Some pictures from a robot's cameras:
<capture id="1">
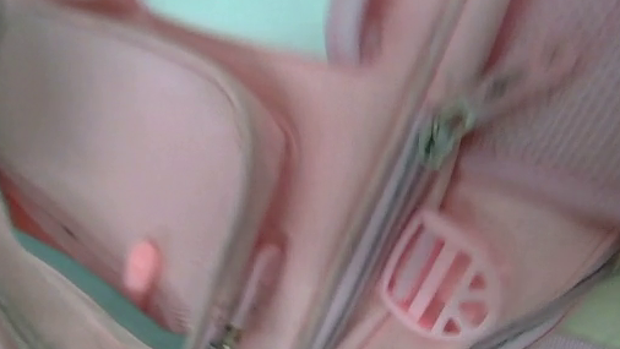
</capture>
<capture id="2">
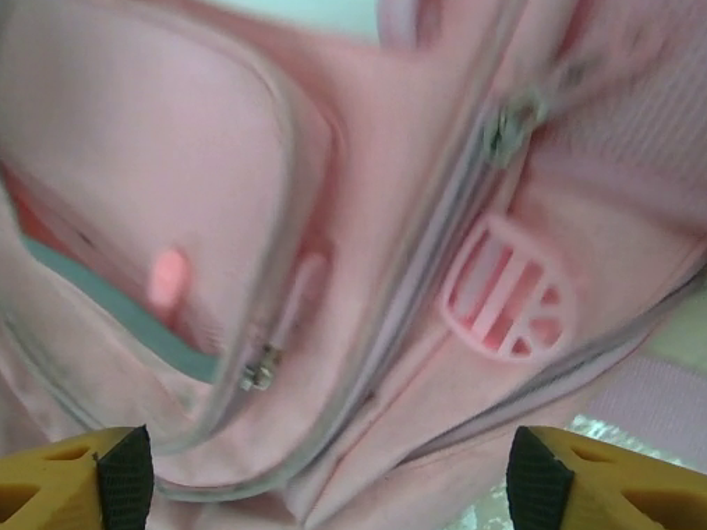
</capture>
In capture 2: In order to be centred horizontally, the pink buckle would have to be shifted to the left.
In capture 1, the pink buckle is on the right.
